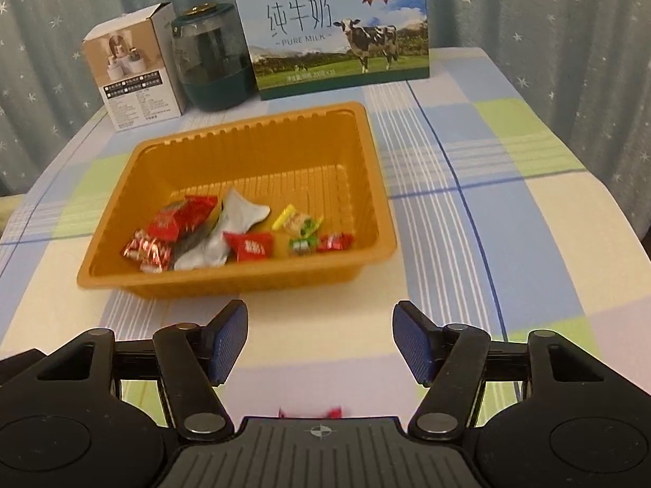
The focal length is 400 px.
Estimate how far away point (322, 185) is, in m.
0.43
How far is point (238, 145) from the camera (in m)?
0.44
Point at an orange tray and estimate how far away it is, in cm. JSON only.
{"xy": [314, 159], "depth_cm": 44.8}
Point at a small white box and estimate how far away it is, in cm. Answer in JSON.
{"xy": [128, 51], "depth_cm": 54.9}
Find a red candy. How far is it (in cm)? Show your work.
Position in the image: (255, 245)
Opposite edges: (229, 246), (273, 247)
Apparent size = √((273 - 229)² + (247 - 246)²) = 44 px
Actual size ≈ 4.1 cm
Depth = focal length × actual size / apparent size = 400 × 4.1 / 44 = 37.3 cm
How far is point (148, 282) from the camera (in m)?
0.29
